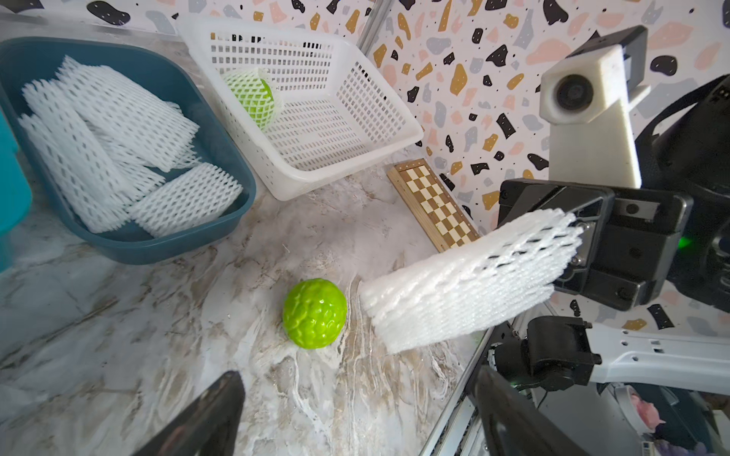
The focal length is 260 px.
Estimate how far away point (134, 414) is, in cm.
21.8
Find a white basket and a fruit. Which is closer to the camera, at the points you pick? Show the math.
White basket: pixel (346, 121), depth ~ 56.6 cm
Fruit: pixel (315, 304), depth ~ 27.2 cm
Depths: 27.2 < 56.6
Closer to the camera: fruit
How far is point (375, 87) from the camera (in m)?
0.53
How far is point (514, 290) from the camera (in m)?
0.12
